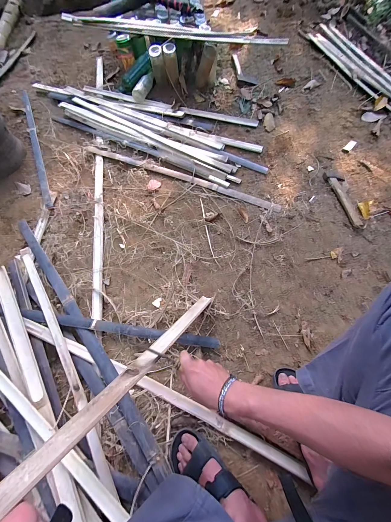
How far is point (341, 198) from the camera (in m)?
0.92
